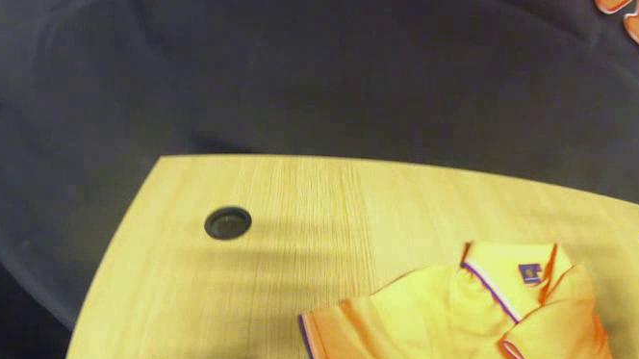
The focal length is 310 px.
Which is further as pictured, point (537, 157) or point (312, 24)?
point (537, 157)

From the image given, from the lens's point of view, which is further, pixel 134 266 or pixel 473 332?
pixel 134 266

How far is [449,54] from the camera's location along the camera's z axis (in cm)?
35.9

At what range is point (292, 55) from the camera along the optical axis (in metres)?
0.359

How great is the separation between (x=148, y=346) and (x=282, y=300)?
0.142 m

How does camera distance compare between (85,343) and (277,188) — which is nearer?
(85,343)

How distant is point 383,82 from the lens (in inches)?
15.14

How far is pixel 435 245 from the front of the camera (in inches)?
13.17

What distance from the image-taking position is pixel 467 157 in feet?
1.514

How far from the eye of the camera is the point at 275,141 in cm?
45.3

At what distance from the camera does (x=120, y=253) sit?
1.002 feet

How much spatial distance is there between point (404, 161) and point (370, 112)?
114mm

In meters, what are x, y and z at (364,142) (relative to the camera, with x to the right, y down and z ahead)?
(0.066, -0.064, 0.455)

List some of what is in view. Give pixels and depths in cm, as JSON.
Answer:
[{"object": "wooden table", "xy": [238, 296], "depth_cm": 26.8}, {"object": "orange polo shirt", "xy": [459, 335], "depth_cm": 23.1}]

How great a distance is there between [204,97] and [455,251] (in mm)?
391

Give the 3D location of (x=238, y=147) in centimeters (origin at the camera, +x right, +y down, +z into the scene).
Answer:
(-12.1, -5.8, 45.3)

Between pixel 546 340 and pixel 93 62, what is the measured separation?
0.661 m

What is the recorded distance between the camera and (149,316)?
0.240 metres
